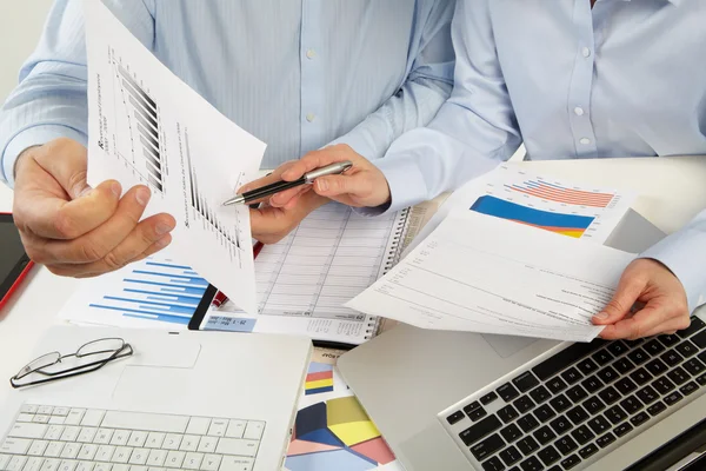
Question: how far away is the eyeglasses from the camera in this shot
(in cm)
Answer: About 85.3 cm.

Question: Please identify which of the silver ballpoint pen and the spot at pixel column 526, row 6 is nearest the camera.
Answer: The silver ballpoint pen sits closer.

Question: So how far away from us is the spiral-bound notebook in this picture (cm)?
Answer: Roughly 95.4 cm from the viewpoint.

